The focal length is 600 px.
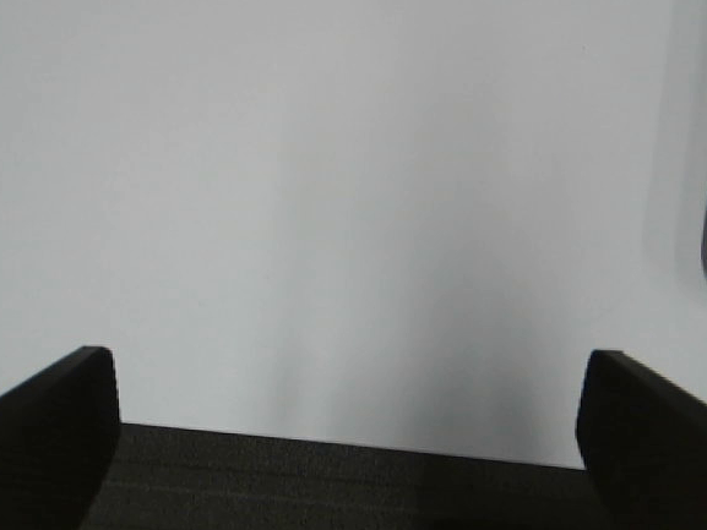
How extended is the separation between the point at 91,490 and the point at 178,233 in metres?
0.223

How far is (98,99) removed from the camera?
336 millimetres

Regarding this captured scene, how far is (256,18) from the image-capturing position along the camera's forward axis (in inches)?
13.52

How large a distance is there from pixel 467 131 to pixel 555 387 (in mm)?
140

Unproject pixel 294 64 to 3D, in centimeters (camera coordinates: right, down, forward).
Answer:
(-3.3, -11.4, 33.8)

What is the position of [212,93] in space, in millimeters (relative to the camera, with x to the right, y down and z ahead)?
(-79, -96, 335)

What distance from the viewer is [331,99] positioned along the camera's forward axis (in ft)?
1.093

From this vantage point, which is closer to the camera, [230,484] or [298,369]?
[298,369]

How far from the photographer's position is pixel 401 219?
0.320 metres

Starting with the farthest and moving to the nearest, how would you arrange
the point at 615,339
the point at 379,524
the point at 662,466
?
1. the point at 379,524
2. the point at 615,339
3. the point at 662,466

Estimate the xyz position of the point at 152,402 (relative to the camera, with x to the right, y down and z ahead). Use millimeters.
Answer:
(-100, 68, 306)

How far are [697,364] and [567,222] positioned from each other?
0.092 metres

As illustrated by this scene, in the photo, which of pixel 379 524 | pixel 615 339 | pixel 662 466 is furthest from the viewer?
pixel 379 524

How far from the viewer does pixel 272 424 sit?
0.303 metres

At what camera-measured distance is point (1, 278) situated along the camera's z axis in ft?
1.048

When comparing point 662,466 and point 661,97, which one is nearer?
point 662,466

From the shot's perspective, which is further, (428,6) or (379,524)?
(379,524)

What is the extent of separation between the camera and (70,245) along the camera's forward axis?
0.322 metres

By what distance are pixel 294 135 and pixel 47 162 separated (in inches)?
5.34

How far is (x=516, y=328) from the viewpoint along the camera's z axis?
0.308 m

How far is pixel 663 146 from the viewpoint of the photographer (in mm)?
323

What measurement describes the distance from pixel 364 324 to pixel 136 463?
83.2 cm

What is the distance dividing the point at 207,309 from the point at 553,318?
0.176 metres
